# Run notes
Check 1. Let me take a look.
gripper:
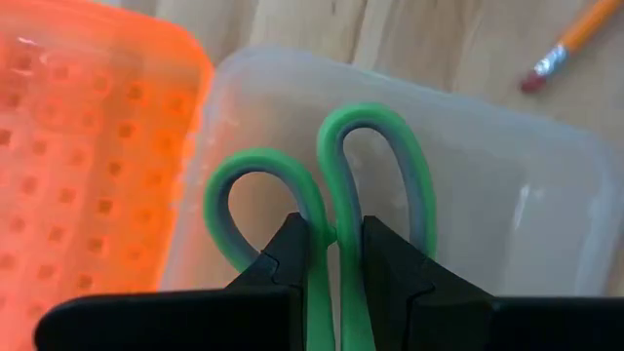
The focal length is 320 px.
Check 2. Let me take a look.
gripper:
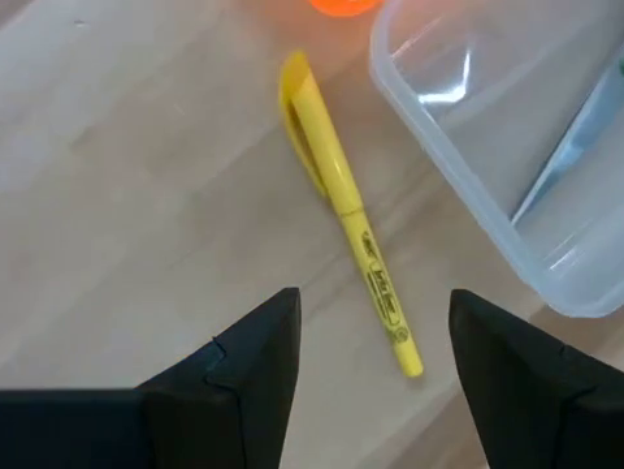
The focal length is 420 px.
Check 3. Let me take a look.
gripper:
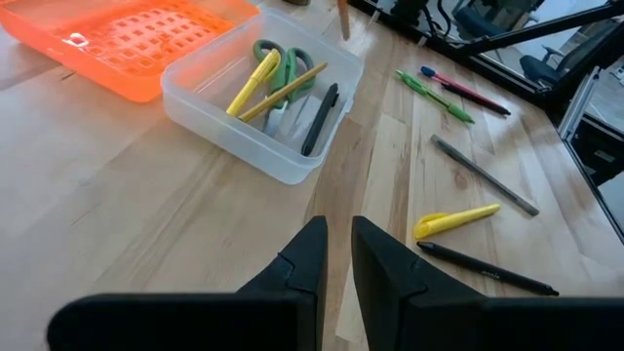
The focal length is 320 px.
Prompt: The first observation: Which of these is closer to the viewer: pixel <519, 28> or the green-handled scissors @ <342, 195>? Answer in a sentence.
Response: That would be the green-handled scissors @ <342, 195>.

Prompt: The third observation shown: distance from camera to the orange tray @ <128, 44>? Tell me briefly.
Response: Roughly 0.284 m.

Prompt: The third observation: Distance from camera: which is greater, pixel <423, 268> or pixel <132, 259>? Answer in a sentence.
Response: The farther one is pixel <132, 259>.

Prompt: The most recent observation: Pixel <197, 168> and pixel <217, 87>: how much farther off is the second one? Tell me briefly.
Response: About 0.063 m further away.

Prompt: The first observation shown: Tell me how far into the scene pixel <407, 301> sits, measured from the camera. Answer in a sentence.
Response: It's about 0.066 m away.

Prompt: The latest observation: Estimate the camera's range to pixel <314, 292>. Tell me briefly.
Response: About 0.062 m.

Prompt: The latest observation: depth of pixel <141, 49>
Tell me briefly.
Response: 0.286 m.

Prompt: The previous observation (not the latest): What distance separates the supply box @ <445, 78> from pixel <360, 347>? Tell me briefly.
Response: Straight line: 0.116 m.

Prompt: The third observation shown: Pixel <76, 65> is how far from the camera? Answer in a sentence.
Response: I'd estimate 0.234 m.

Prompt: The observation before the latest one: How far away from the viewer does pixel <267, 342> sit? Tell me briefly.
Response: Depth: 0.075 m.

